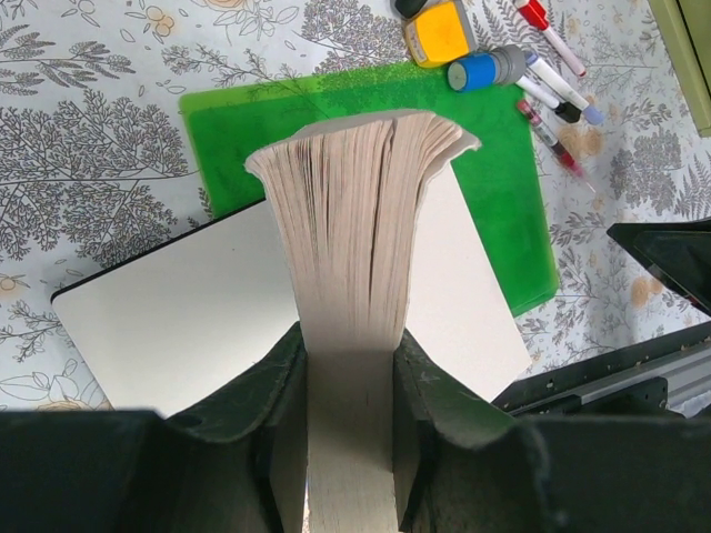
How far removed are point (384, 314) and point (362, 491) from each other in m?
0.049

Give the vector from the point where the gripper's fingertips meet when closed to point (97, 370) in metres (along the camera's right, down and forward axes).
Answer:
(-0.147, 0.039, 0.124)

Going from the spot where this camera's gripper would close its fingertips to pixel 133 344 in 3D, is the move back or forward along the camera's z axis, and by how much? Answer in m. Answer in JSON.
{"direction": "forward", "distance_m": 0.134}

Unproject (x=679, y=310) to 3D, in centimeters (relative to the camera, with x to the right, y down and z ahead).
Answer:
(43.8, 5.9, 63.7)

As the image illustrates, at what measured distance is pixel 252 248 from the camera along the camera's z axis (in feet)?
1.060

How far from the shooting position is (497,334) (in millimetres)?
424

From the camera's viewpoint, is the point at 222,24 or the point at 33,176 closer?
the point at 33,176

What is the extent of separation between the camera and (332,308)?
0.114 m

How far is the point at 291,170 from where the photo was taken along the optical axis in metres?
0.104

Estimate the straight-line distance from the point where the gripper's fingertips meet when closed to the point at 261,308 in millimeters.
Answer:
185

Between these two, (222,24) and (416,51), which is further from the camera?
(416,51)

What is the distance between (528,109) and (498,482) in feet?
1.521

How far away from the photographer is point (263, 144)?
13.12 inches

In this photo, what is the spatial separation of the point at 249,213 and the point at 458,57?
21.7 centimetres

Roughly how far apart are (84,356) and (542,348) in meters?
0.421

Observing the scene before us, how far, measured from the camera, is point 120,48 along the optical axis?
285 millimetres

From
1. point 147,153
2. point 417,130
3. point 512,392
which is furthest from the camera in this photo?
point 512,392

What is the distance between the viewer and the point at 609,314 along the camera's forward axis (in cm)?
55.7

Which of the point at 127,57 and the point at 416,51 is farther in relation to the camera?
the point at 416,51

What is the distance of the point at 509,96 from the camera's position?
0.447 m

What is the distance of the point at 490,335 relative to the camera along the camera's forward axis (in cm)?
42.0

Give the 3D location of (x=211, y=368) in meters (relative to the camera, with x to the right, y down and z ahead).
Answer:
(-0.092, 0.065, 0.304)

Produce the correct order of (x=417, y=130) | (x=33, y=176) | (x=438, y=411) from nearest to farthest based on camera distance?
(x=438, y=411)
(x=417, y=130)
(x=33, y=176)

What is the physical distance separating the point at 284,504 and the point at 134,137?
0.273m

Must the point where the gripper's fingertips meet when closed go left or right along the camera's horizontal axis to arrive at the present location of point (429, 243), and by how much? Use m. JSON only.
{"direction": "right", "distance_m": 0.062}

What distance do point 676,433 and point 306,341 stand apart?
8.9 centimetres

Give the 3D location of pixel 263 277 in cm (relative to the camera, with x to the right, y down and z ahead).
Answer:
(-6.2, 0.7, 32.6)
